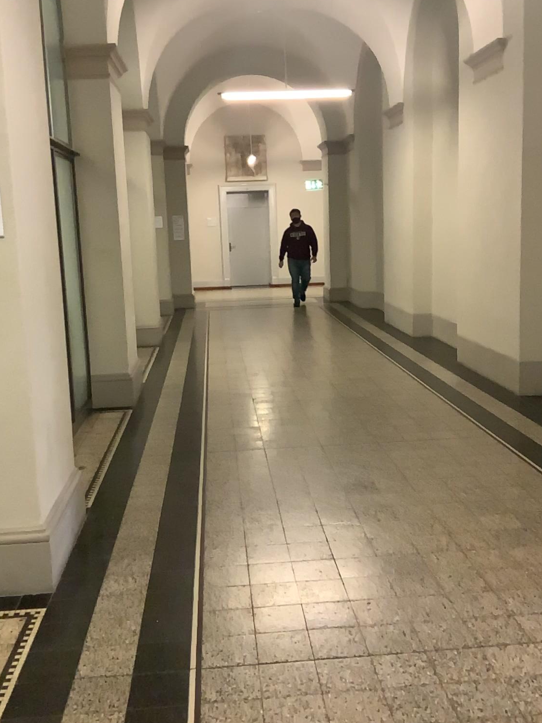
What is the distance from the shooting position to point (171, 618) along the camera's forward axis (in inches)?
122

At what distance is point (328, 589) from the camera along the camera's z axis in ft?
10.8

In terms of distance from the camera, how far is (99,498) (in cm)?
444

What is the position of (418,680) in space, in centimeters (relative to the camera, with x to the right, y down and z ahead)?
(50, 107, 264)

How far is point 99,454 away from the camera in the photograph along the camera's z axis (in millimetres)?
4679

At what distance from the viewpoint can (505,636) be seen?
9.45 feet

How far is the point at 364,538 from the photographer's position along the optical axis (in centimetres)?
380

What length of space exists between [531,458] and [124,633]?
2.87m

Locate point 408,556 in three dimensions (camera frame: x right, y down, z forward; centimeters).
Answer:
(63, 89, 358)

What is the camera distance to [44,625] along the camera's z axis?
3.08 metres

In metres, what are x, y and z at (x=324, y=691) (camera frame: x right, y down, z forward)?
(0.18, 1.09, 2.60)

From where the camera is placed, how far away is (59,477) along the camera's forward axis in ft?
12.3

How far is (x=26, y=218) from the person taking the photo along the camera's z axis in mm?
3203

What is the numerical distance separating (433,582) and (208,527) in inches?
47.9
